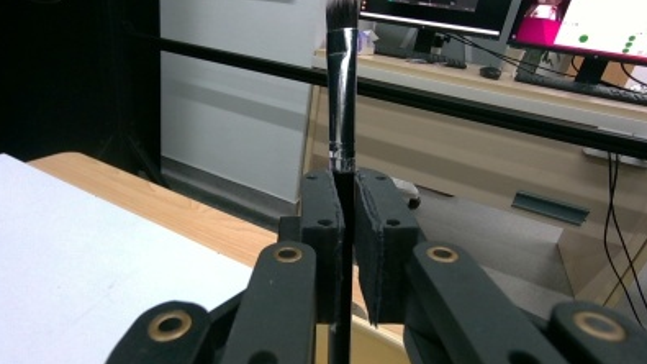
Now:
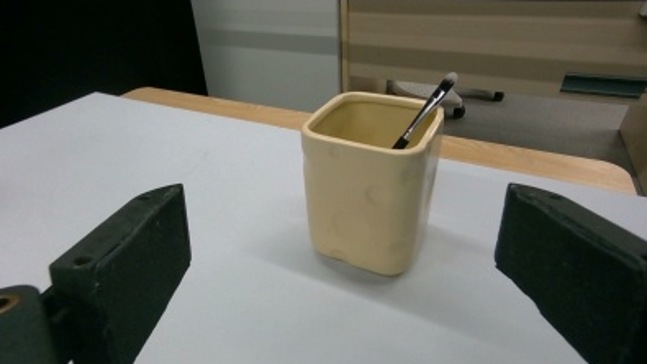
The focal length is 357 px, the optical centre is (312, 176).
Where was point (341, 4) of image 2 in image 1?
[314, 85]
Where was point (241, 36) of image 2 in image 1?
[208, 95]
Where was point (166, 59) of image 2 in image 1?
[121, 105]
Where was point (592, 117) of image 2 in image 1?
[534, 226]
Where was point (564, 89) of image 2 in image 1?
[514, 205]
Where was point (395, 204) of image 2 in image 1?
out of view
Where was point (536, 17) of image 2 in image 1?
[495, 134]
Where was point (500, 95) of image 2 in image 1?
[453, 195]
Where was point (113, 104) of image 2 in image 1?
[21, 176]
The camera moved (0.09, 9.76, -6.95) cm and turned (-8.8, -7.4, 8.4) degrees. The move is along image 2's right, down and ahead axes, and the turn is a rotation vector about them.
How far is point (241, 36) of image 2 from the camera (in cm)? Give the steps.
Same point in image 1: (208, 95)
Lens distortion: small
Corrected for the turn = (208, 95) rotated by (8.8, 7.4, -8.4) degrees = (238, 52)
Disparity in y = 52 - 36 = 16 px
Pixels from centre = 52 - 176 = -124 px
Depth = (focal length × move down - pixels from centre × move ahead) / disparity = (357 × 9.76 - (-124) × (-6.95)) / 16 = (3484.32 - 861.8) / 16 = 2622.52 / 16 = 163.9 cm
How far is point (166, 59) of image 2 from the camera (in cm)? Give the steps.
Same point in image 1: (121, 105)
Lens distortion: small
Corrected for the turn = (121, 105) rotated by (8.8, 7.4, -8.4) degrees = (159, 77)
Disparity in y = 77 - 59 = 18 px
Pixels from centre = 77 - 176 = -99 px
Depth = (focal length × move down - pixels from centre × move ahead) / disparity = (357 × 9.76 - (-99) × (-6.95)) / 18 = (3484.32 - 688.05) / 18 = 2796.27 / 18 = 155.3 cm
